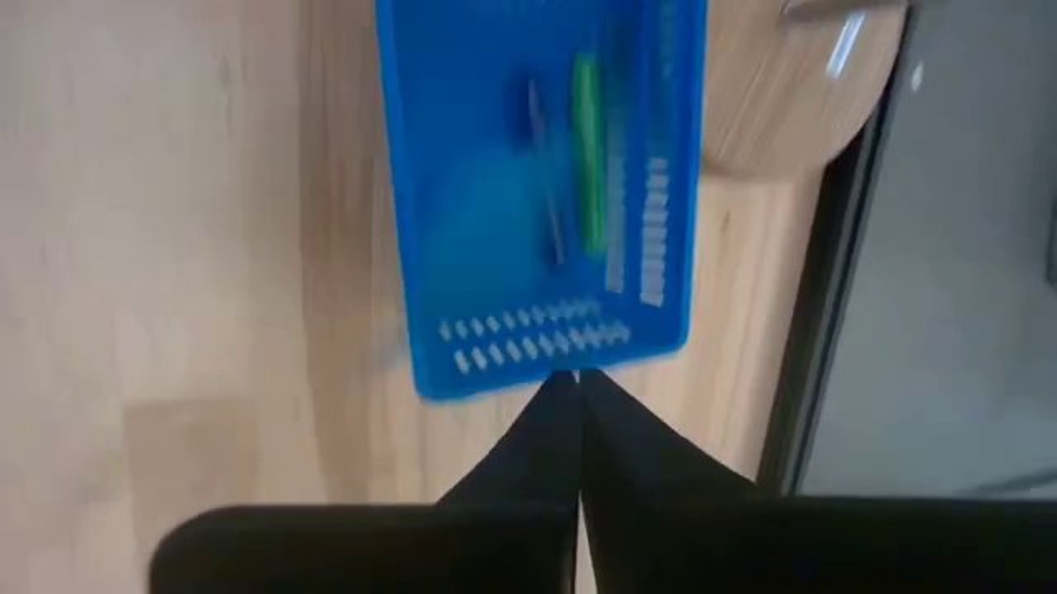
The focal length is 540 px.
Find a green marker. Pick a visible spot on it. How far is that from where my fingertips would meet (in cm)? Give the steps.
Where the fingertips would meet: at (574, 392), depth ≈ 10.9 cm
Green marker: at (585, 68), depth ≈ 22.4 cm
Ahead = object depth - fingertip depth = 22.4 - 10.9 = 11.5 cm
Right of the fingertips ≈ 1.6 cm
Down from the fingertips ≈ -11.6 cm
Distance = √(ahead² + right² + down²) = √(11.5² + 1.6² + (-11.6)²) = 16.4 cm
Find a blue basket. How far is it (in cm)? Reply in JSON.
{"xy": [516, 315], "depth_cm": 24.2}
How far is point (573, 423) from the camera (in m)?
0.08
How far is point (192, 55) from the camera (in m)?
0.18
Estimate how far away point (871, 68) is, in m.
0.25
